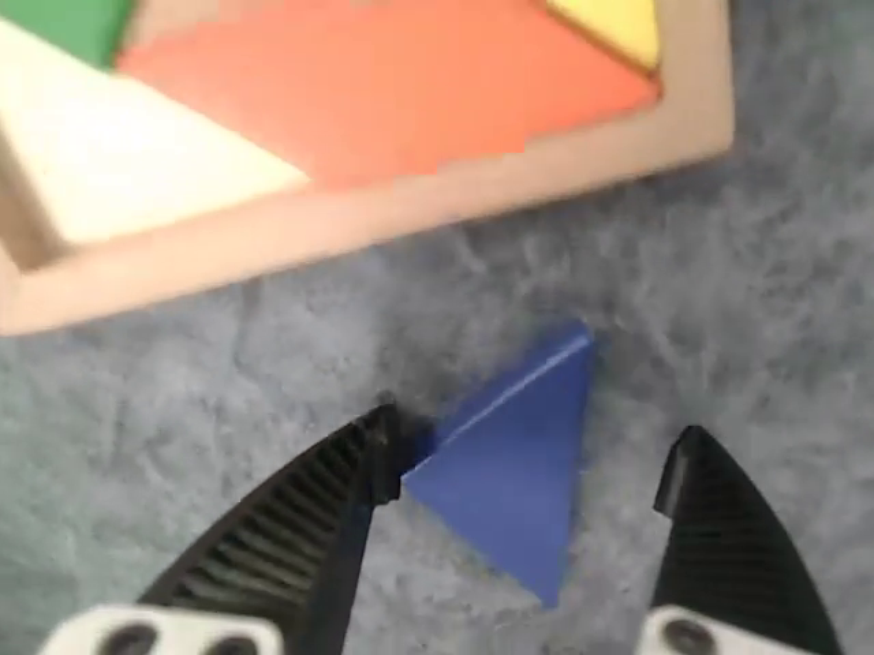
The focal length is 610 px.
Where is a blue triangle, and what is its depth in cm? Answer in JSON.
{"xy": [499, 478], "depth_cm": 11.4}
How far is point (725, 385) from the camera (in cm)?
11.6
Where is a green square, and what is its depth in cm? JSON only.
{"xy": [86, 27], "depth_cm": 8.0}
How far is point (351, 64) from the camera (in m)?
0.083
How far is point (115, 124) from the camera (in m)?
0.095
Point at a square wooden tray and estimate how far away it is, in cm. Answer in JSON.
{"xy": [56, 283], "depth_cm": 9.9}
